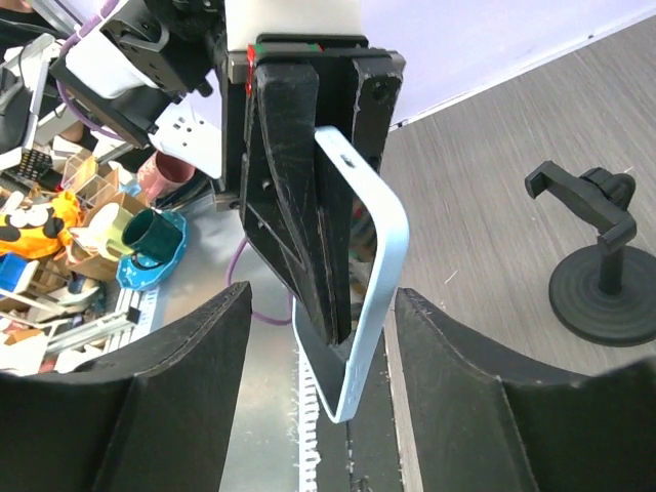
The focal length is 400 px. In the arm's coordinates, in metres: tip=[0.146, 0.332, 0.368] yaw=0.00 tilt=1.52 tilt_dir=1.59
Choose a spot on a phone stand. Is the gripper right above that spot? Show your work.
Phone stand: pixel (602, 287)
Going straight down, the gripper lands at: (486, 448)
Error right in the picture ~ 0.148 m
Error up in the picture ~ 0.129 m
Picture right, in the arm's axes = (cos(yaw), sin(yaw)) = (cos(0.00), sin(0.00)) = (1.000, 0.000)
Picture up, in the arm's axes = (-sin(yaw), cos(yaw)) = (0.000, 1.000)
Move = error right * picture right + error up * picture up = 0.148 * (1.000, 0.000) + 0.129 * (0.000, 1.000) = (0.148, 0.129) m
Goal = tip + move = (0.146, 0.332) + (0.148, 0.129) = (0.294, 0.461) m
Length of the move = sqrt(0.148**2 + 0.129**2) = 0.196 m
Lined up (within 0.02 m)? 0.196 >= 0.02, so no
